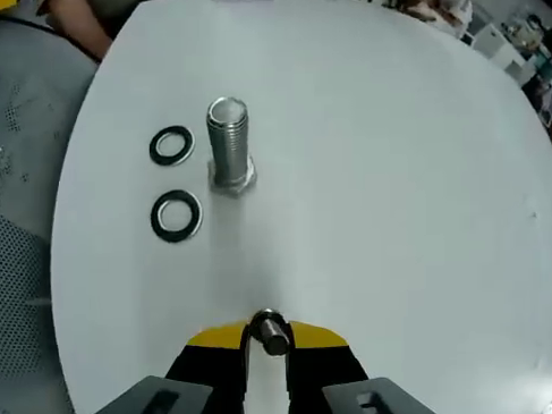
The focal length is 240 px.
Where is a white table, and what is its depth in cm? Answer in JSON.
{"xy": [388, 171], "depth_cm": 17.4}
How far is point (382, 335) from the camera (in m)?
0.14
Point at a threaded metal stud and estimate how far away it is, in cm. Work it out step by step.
Position in the image: (229, 155)
Edge pixels: (211, 147), (247, 143)
Apparent span = √((247 − 211)² + (147 − 143)²) = 36 px
True span ≈ 1.8 cm
Distance from the camera = focal length × true span ÷ apparent span = 240 × 1.8 ÷ 36 = 12.0 cm
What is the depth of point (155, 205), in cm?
15.5
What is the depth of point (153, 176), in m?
0.16
